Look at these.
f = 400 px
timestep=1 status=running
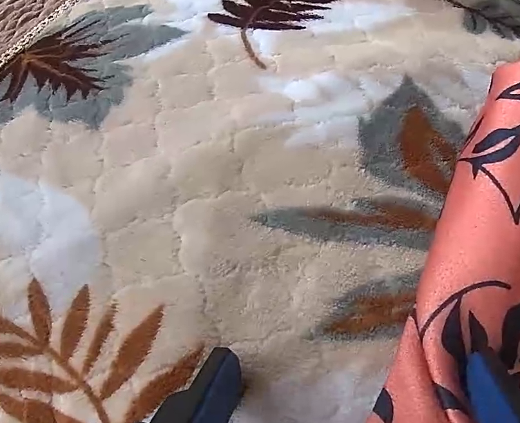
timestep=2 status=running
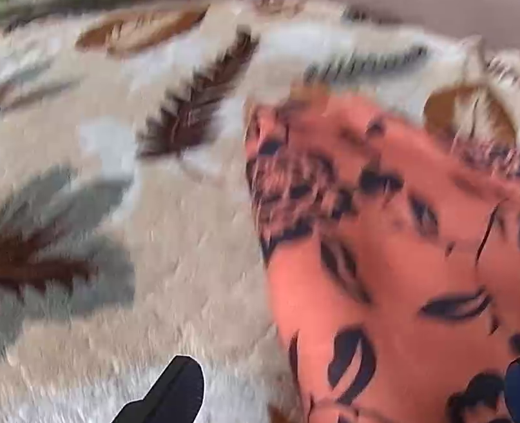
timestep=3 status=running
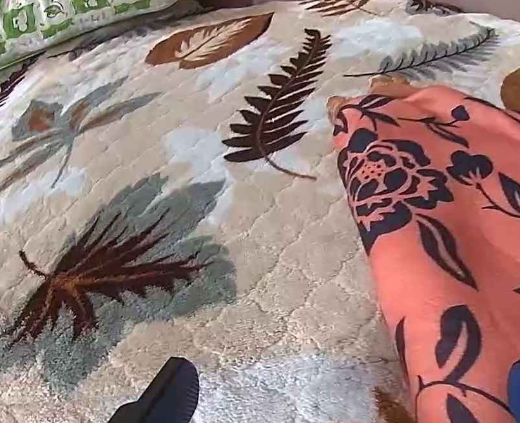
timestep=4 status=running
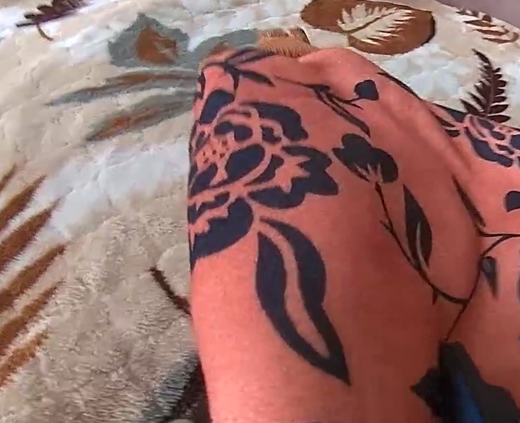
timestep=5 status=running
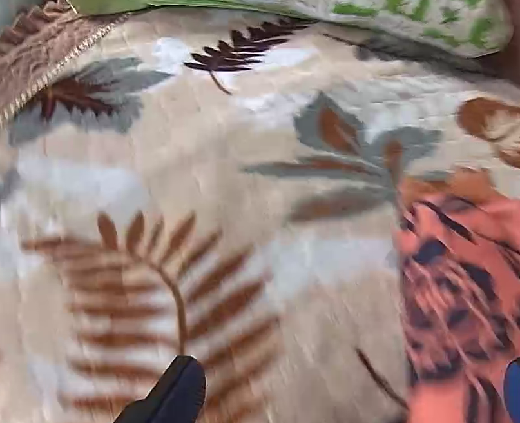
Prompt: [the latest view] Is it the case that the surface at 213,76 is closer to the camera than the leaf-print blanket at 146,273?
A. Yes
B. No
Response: B. No

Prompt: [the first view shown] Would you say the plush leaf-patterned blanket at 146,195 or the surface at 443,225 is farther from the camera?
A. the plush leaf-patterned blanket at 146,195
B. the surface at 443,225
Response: A. the plush leaf-patterned blanket at 146,195

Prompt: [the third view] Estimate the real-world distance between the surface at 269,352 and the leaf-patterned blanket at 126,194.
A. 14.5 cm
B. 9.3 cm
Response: A. 14.5 cm

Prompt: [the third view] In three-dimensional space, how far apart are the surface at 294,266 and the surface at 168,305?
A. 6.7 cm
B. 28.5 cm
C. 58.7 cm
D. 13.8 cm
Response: A. 6.7 cm

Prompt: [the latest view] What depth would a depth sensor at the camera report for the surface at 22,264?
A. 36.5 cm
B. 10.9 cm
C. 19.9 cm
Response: C. 19.9 cm

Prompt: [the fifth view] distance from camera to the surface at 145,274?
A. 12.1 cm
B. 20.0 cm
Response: B. 20.0 cm

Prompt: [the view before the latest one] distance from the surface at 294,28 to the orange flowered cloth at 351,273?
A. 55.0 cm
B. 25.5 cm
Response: B. 25.5 cm

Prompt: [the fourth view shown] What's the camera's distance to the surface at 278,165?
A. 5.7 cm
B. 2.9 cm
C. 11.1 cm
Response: C. 11.1 cm

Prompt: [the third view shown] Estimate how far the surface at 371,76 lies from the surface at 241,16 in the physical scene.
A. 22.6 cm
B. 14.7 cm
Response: A. 22.6 cm

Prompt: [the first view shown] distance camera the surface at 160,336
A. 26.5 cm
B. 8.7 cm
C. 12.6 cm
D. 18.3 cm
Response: C. 12.6 cm

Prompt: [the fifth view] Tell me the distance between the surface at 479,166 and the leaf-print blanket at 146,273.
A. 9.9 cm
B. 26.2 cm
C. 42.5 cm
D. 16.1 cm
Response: B. 26.2 cm

